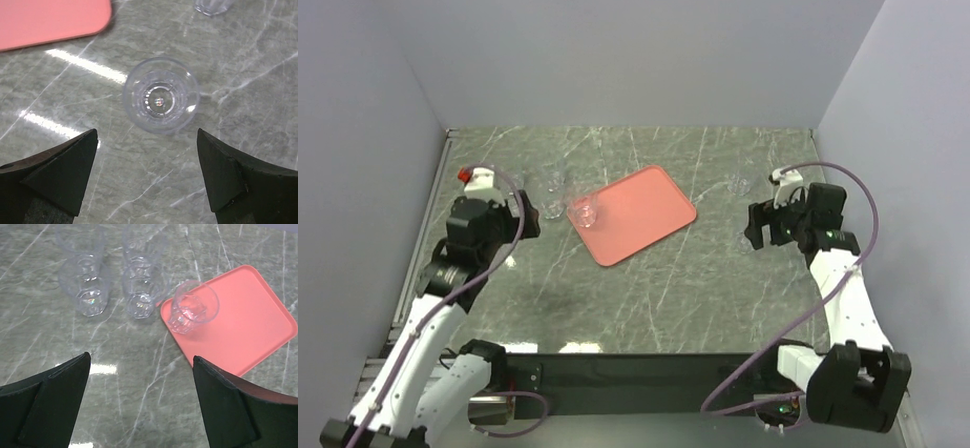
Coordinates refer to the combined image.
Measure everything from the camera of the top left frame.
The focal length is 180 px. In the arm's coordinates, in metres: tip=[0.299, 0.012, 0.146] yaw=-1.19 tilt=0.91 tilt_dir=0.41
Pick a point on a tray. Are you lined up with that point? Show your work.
Tray: at (56, 19)
Spot straight below the gripper: (153, 125)
Error right in the image: about -0.157 m
Error up in the image: about 0.170 m
Image right, in the arm's axes = (cos(yaw), sin(yaw)) = (cos(-1.19), sin(-1.19)) = (0.372, -0.928)
Image up, in the arm's axes = (-sin(yaw), cos(yaw)) = (0.928, 0.372)
Move = error right * image right + error up * image up = -0.157 * (0.372, -0.928) + 0.170 * (0.928, 0.372) = (0.099, 0.209) m
Target = tip + move = (0.299, 0.012) + (0.099, 0.209) = (0.398, 0.221) m
Distance to move = sqrt(0.099^2 + 0.209^2) = 0.231 m
Lined up (within 0.02 m)? 0.231 >= 0.02, so no
